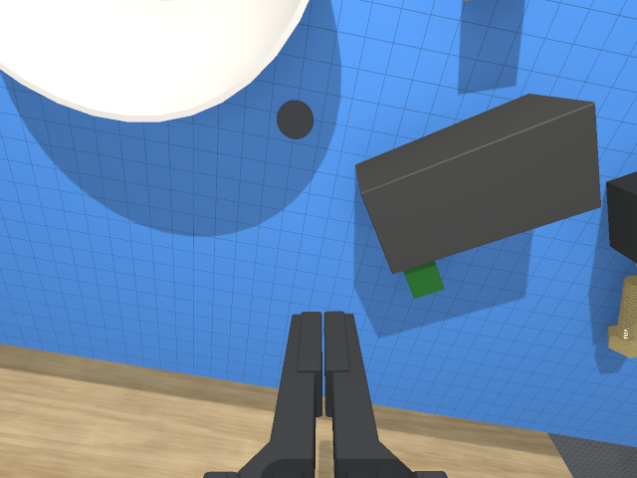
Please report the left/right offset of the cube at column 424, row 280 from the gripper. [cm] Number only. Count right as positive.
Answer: 7.4
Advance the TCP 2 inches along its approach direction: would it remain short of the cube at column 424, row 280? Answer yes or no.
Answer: yes
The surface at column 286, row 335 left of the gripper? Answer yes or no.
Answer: yes
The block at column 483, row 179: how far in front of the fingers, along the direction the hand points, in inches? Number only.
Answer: 2.6
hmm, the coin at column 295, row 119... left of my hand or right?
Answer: left
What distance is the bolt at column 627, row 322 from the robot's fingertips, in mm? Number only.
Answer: 269
